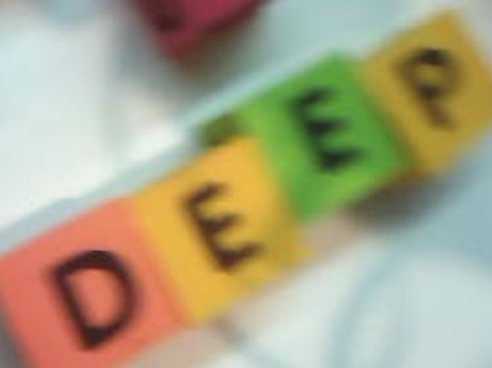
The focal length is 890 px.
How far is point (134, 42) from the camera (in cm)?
35.7
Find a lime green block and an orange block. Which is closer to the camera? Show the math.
Lime green block: at (332, 149), depth ≈ 32.1 cm
Orange block: at (79, 294), depth ≈ 28.8 cm
Compare the depths: 28.8 < 32.1
Closer to the camera: orange block
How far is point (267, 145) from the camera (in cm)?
31.4
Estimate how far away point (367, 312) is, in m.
0.37
